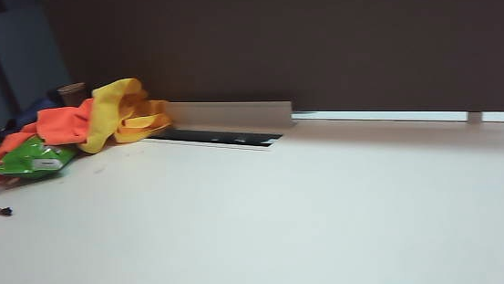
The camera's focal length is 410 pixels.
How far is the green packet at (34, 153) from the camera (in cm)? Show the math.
Physical size ≈ 9.4 cm
Opposite edges: (31, 178), (37, 136)
Apparent size = √((37 − 31)² + (178 − 136)²) = 42 px
Distance from the camera = focal length × physical size ÷ apparent size = 410 × 9.4 ÷ 42 = 91.8 cm
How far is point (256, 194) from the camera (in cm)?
61.5
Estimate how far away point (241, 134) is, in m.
0.867
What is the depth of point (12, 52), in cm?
343.5
